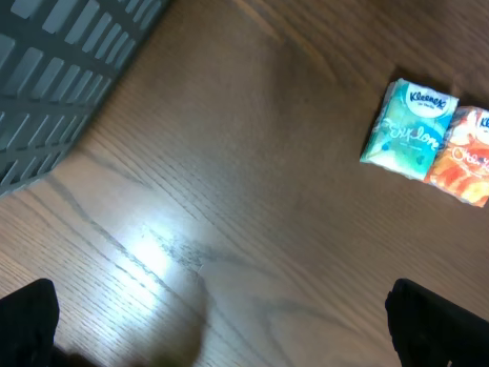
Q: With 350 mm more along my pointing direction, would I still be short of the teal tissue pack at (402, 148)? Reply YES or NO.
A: NO
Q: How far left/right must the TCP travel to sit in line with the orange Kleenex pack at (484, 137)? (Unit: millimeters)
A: 219 mm right, more or less.
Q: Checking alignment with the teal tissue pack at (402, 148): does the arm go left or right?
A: It's right for the teal tissue pack at (402, 148).
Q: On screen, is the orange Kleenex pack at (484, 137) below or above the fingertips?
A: The orange Kleenex pack at (484, 137) appears above the fingertips in the camera image.
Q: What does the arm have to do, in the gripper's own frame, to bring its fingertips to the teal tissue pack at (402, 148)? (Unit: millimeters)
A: Move the gripper 153 mm right, 29 mm down and 196 mm forward.
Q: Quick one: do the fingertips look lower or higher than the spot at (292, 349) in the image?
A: The fingertips are higher in the image.
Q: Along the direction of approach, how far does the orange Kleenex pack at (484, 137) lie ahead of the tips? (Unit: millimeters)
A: It's 195 mm.
